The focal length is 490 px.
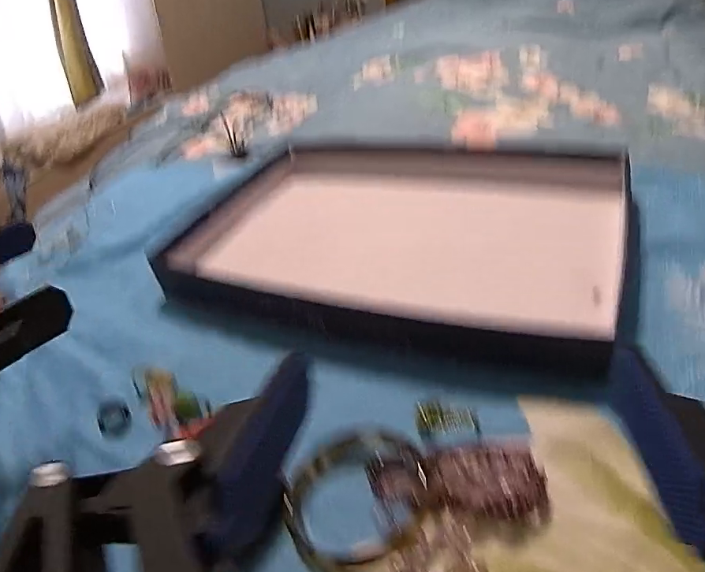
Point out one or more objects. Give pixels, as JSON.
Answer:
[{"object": "dark beaded bracelet", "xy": [479, 475]}, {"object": "silver bangle", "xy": [350, 507]}]

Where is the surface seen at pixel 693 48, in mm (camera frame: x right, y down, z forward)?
(801, -570, 848)

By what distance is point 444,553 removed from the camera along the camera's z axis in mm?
157

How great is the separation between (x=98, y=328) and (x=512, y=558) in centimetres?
30.8

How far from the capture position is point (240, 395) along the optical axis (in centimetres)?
24.7

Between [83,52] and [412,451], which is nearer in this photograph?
[412,451]

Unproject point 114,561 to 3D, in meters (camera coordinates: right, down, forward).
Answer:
(-0.117, 0.127, 0.179)

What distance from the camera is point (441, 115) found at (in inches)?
24.09

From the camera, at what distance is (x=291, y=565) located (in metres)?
0.168

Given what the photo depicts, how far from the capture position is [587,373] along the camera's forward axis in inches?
7.54

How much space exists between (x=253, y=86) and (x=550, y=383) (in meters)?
1.212

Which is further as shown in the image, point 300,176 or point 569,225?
point 300,176

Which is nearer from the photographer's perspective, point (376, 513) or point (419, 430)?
point (376, 513)

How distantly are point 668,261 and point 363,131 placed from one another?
0.477m

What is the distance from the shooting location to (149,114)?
2.267 metres

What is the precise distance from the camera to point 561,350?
190 mm

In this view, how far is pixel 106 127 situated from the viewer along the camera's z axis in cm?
208.6

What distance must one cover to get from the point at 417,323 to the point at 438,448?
5.8cm
